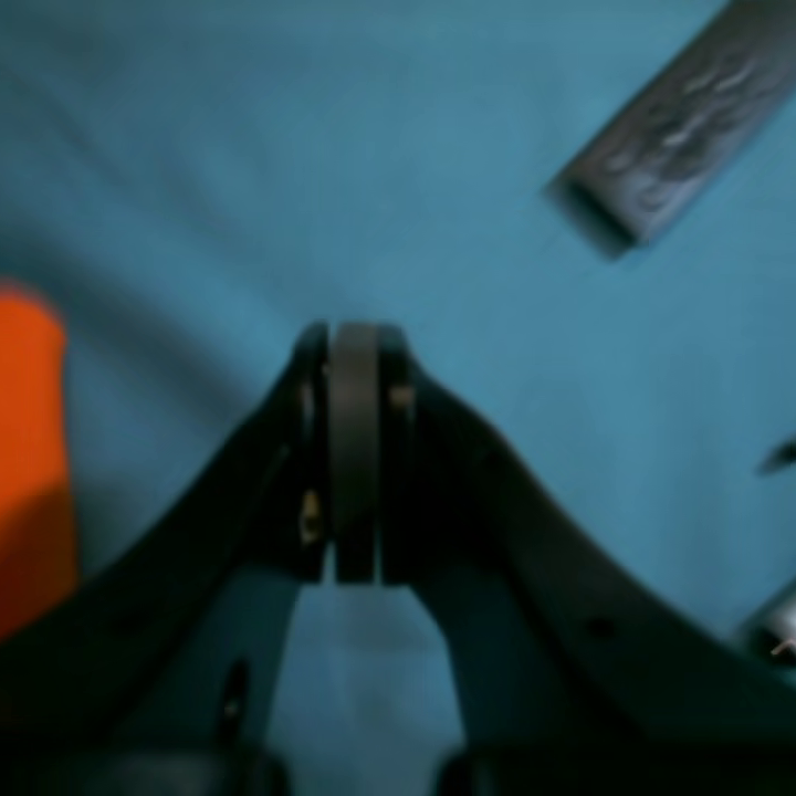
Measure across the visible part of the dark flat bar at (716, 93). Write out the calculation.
Real span ≈ 4.3 cm
Edge pixels: (676, 55), (758, 134)
Span in the image = sqrt((758 - 676)^2 + (134 - 55)^2) = 114 px
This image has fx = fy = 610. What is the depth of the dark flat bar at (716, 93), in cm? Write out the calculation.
Depth = focal length * real span / span in the image = 610 * 4.3 / 114 = 23.0 cm
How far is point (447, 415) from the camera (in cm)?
9.0
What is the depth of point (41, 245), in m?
0.20
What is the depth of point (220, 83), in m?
0.21
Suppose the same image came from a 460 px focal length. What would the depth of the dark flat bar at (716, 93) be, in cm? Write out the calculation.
Depth = focal length * real span / span in the image = 460 * 4.3 / 114 = 17.4 cm
